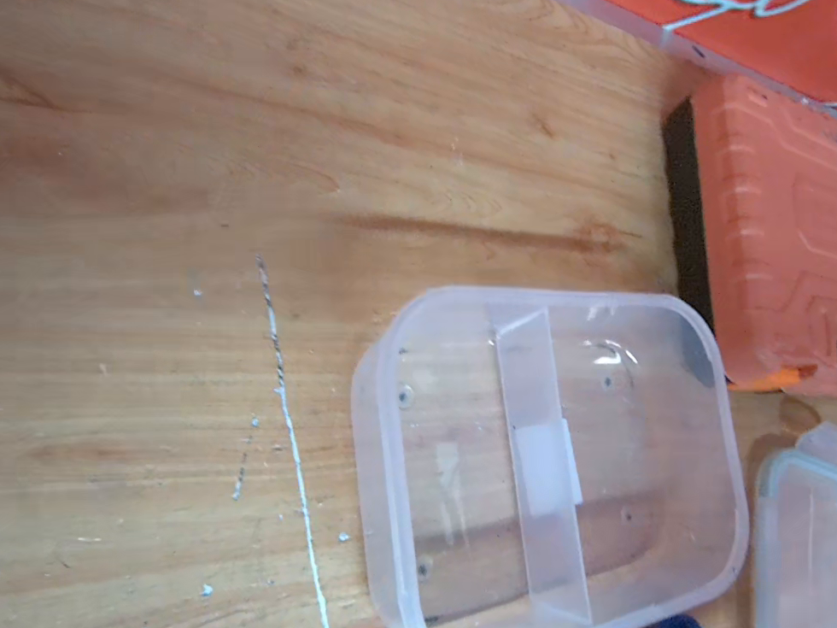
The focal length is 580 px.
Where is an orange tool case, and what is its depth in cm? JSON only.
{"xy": [804, 238], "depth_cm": 38.1}
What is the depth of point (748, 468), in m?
0.406
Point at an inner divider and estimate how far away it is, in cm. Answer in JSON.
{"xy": [547, 479], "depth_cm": 30.6}
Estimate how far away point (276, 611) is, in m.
0.228
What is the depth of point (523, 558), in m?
0.293
